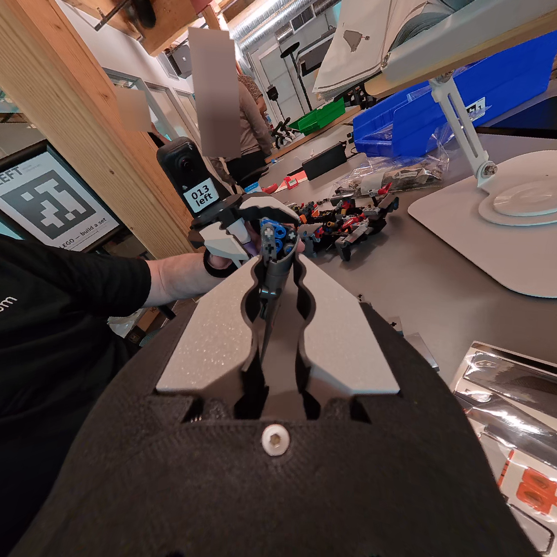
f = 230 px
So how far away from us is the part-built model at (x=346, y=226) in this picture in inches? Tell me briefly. 11.5 inches, roughly.
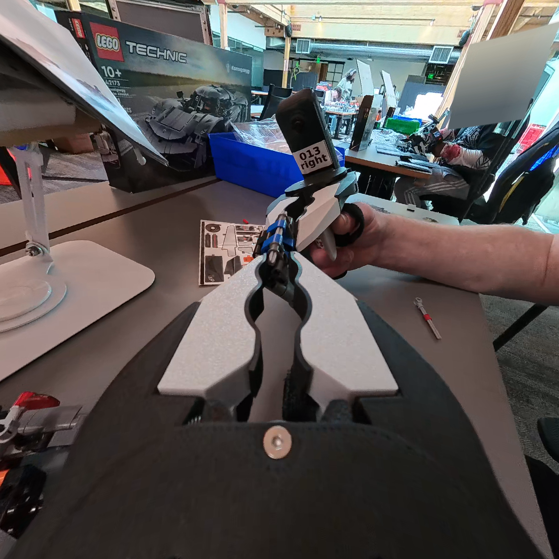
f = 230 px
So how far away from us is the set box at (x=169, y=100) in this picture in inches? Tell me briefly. 18.8 inches, roughly.
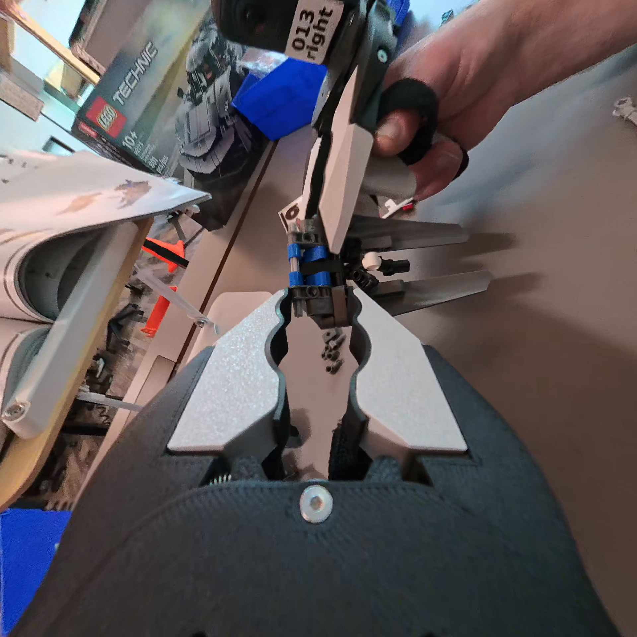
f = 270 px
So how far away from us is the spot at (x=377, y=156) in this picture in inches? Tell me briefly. 6.3 inches, roughly.
